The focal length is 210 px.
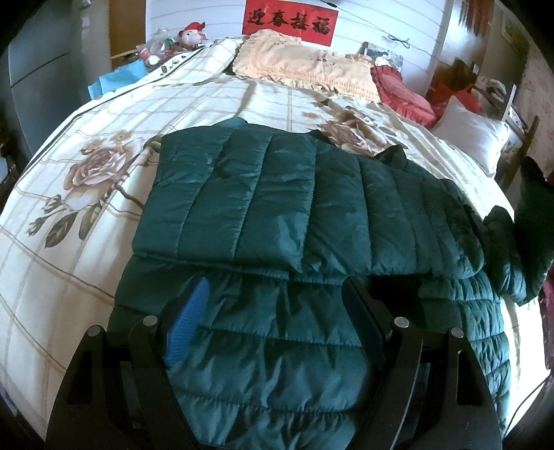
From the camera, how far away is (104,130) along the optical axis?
0.332 m

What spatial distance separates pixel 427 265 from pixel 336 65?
0.959 meters

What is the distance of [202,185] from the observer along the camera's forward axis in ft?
0.581

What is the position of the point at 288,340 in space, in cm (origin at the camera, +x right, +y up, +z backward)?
(0.9, -7.3, -12.4)

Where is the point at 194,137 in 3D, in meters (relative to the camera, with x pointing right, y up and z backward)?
(-0.090, 0.101, -0.215)

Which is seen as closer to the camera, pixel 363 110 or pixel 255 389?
pixel 255 389

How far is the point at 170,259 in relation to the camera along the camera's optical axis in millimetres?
151

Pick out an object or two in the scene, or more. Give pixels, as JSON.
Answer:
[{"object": "floral bedspread", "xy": [87, 194]}]

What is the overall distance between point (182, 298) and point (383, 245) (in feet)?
0.480

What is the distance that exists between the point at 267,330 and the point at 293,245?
62mm

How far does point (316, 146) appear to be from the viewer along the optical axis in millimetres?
218

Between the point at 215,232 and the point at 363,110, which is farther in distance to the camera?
the point at 363,110

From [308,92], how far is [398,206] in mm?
502

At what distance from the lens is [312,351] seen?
4.72 inches

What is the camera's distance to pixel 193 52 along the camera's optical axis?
0.681 metres

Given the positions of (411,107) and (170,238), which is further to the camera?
(411,107)

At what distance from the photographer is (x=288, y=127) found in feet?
1.198

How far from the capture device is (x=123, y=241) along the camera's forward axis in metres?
0.186
